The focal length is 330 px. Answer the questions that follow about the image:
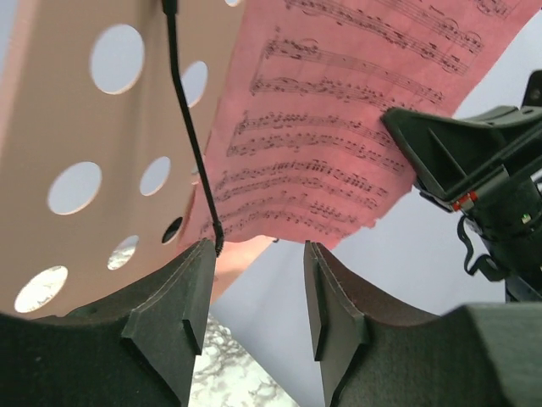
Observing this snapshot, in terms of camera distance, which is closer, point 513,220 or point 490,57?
point 490,57

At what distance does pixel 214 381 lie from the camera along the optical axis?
74.2 cm

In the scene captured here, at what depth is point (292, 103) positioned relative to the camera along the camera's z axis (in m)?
0.215

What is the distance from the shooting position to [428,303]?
2.234 feet

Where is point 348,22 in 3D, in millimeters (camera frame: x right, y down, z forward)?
(43, -107, 191)

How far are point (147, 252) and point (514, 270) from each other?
32.0cm

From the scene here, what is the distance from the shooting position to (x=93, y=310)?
0.072 meters

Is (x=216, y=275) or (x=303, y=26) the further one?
(x=216, y=275)

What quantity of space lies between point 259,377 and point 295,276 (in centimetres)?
26.6

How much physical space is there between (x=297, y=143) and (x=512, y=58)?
0.548 meters

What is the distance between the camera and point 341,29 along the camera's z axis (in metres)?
0.193

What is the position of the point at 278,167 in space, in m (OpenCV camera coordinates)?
(0.003, -0.031, 0.255)

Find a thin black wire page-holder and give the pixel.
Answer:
(190, 136)

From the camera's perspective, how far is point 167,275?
100 mm

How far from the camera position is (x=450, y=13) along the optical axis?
0.214 metres

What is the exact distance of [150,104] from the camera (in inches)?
4.82

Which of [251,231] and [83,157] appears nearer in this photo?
[83,157]

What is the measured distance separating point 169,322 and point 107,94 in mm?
71
